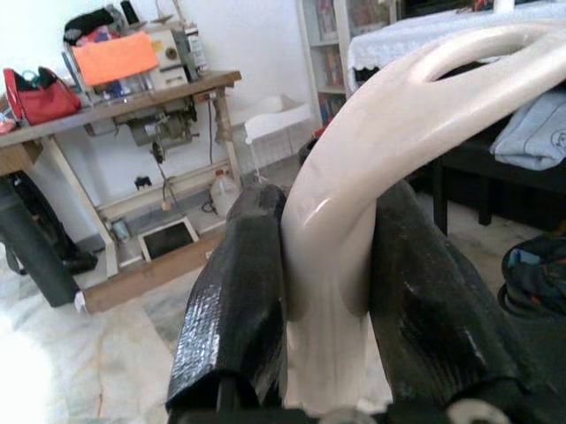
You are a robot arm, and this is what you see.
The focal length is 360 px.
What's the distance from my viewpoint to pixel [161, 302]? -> About 134.9 cm.
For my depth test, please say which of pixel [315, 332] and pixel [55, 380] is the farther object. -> Pixel [55, 380].
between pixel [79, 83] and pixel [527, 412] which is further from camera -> Pixel [79, 83].
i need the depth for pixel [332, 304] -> About 7.6 cm.
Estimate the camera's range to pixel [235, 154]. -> About 182.9 cm.
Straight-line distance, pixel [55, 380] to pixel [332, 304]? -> About 137.8 cm.
